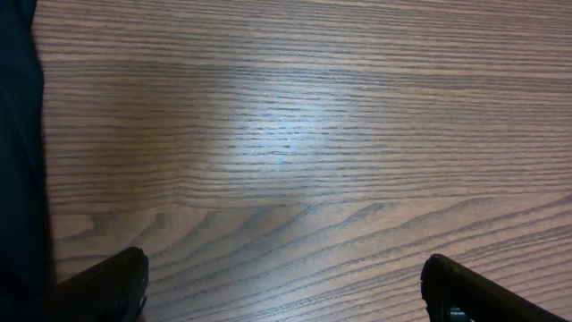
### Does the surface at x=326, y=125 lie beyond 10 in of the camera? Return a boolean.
False

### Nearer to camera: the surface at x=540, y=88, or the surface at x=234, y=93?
surface at x=234, y=93

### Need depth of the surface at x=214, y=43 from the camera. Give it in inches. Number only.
6.9

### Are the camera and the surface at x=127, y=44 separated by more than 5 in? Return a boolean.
True

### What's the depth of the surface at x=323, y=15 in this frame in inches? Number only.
7.4

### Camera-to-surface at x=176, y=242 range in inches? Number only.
7.1

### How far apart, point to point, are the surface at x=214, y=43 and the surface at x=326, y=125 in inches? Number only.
3.4

